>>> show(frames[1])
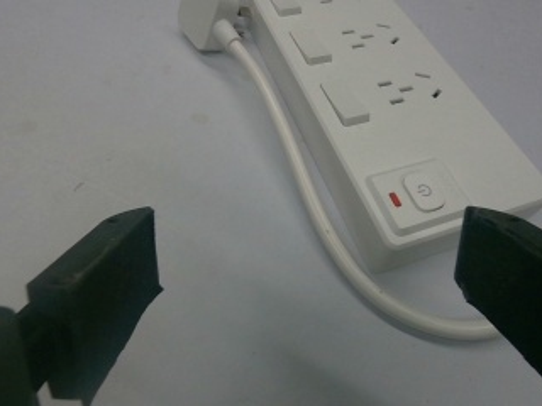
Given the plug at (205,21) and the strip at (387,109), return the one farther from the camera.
The plug.
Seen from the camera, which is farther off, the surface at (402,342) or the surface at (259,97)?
The surface at (259,97).
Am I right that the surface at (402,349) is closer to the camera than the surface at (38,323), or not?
Nope.
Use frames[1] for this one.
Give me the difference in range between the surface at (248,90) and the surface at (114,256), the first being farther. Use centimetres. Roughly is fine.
~14 centimeters.
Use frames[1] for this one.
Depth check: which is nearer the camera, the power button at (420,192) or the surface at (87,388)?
The surface at (87,388).
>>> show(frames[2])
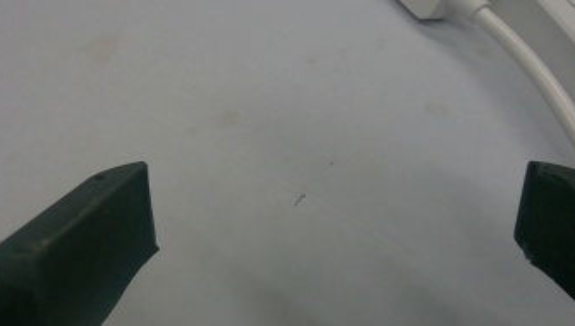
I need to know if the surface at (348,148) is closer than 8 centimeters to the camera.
Nope.
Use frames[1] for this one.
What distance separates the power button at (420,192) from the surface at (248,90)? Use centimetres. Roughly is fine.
~12 centimeters.
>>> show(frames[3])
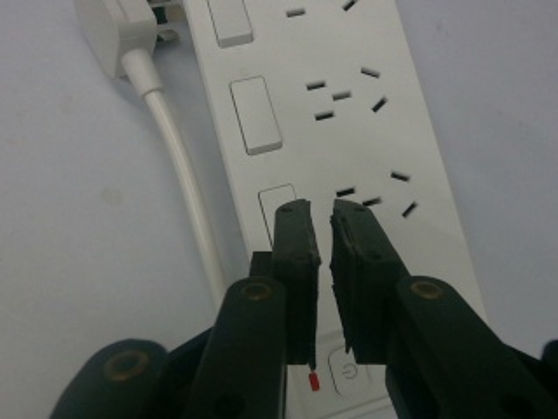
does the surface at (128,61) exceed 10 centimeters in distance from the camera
Yep.
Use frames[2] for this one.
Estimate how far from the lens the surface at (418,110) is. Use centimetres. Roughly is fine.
~16 centimeters.
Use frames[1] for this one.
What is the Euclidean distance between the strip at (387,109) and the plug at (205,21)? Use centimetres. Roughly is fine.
~12 centimeters.
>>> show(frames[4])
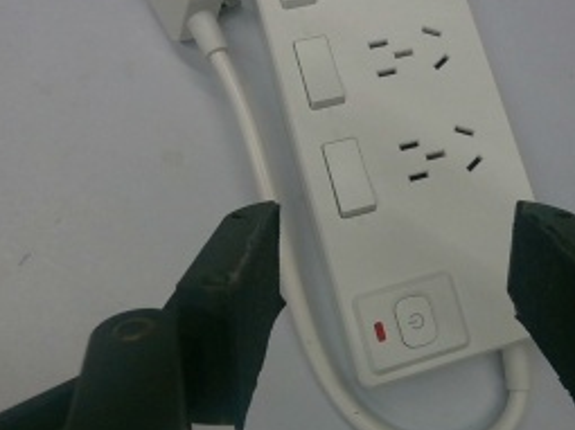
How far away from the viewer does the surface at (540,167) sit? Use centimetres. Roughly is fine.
~21 centimeters.
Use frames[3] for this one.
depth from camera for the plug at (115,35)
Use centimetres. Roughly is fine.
~14 centimeters.
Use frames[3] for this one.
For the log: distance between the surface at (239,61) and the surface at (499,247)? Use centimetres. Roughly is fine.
~15 centimeters.
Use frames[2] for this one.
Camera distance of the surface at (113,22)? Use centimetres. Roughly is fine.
~20 centimeters.
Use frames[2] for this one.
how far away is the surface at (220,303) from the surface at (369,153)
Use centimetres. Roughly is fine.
~8 centimeters.
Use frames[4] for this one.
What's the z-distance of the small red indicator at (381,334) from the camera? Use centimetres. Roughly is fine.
~17 centimeters.
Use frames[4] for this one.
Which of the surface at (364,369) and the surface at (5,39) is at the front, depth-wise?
The surface at (364,369).
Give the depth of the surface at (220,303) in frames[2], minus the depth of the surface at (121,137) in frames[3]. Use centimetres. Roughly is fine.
-4 centimeters.
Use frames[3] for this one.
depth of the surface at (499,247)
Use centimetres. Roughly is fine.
~18 centimeters.
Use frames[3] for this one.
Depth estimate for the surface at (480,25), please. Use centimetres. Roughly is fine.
~19 centimeters.
